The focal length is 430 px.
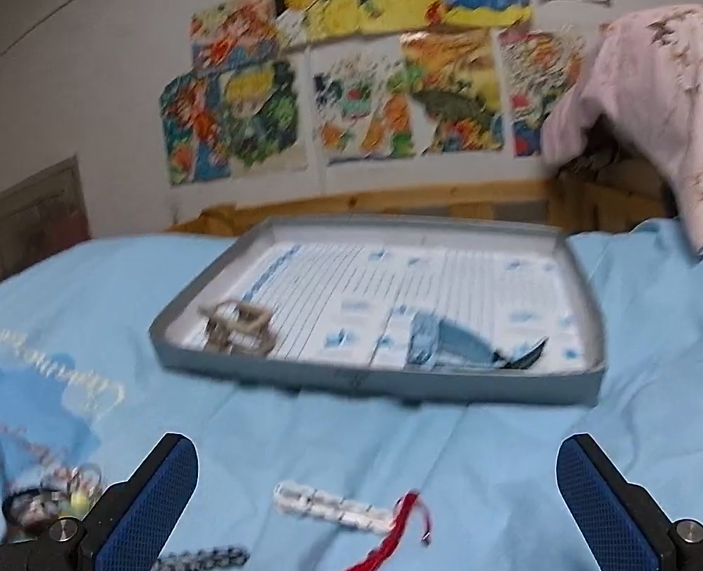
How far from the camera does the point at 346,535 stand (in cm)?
17.1

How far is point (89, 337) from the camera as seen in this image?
366mm

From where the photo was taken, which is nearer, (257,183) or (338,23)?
(338,23)

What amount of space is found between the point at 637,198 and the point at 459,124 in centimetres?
58.3

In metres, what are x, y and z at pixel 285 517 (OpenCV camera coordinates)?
(-0.033, 0.110, 0.184)

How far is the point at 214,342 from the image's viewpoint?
336 millimetres

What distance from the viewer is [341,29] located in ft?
3.637

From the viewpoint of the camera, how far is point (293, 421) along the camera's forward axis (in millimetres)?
272

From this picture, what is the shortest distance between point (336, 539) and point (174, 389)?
199 millimetres

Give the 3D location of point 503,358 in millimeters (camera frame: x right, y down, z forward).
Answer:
(100, 48, 269)

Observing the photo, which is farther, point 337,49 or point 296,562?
point 337,49

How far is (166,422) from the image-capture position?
0.274 m

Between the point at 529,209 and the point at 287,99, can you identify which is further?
the point at 287,99

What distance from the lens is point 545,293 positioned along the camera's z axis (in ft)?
1.230

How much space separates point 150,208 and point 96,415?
1314 mm

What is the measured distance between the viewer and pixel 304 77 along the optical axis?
3.865ft

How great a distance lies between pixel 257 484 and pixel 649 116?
60.9 centimetres

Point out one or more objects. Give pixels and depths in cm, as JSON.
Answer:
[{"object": "brownish clip", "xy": [238, 327], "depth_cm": 32.6}, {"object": "tray", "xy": [580, 390], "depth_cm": 23.4}]
